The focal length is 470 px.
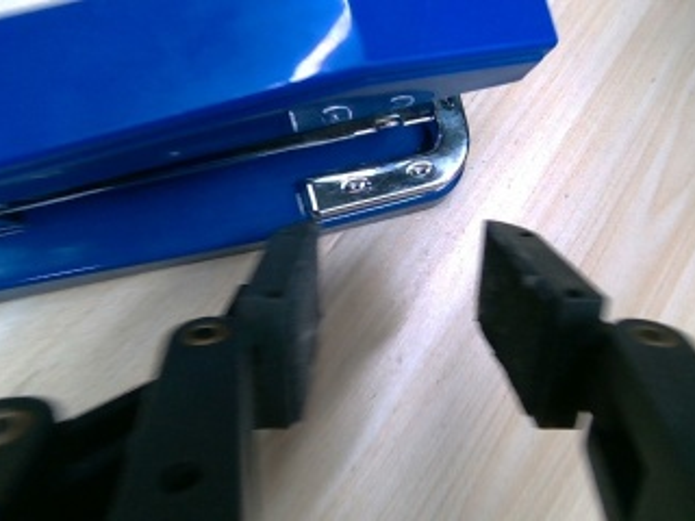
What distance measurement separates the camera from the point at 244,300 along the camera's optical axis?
0.07m

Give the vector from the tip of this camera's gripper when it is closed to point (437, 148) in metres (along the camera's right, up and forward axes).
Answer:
(0.008, 0.031, 0.009)

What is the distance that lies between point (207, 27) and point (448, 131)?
0.224 ft

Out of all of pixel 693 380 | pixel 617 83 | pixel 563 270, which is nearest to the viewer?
pixel 693 380

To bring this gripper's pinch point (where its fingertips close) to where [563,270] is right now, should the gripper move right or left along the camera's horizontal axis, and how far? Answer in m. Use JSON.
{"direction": "right", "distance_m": 0.023}

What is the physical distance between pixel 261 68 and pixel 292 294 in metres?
0.04

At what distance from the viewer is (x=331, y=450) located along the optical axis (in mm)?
118

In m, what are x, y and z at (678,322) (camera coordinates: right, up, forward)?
(0.113, -0.021, 0.155)

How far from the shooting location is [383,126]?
117 mm

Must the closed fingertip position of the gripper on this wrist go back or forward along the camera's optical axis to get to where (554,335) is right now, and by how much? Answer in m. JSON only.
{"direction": "back", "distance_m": 0.036}

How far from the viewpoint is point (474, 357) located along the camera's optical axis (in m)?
0.13

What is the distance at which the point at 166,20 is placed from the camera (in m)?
0.07

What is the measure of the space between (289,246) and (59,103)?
0.137 feet

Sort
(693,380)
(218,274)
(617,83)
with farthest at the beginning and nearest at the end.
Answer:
1. (617,83)
2. (218,274)
3. (693,380)

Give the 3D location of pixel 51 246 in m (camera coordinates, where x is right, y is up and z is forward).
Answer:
(-0.062, 0.003, 0.101)

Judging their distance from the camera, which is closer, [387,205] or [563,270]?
[563,270]

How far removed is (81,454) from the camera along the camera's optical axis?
65 mm

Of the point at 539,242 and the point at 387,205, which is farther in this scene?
the point at 387,205

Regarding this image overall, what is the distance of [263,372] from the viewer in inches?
3.02

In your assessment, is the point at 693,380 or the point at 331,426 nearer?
the point at 693,380

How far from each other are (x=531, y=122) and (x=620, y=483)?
11.2 cm

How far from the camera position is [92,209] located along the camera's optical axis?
4.07 inches

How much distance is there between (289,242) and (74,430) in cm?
4.5

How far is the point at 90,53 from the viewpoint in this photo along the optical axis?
7.2 cm

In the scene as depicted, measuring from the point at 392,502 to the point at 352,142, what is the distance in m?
0.09

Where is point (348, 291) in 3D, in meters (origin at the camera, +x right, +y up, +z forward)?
(0.000, -0.008, 0.124)

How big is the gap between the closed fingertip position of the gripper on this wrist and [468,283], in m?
0.03
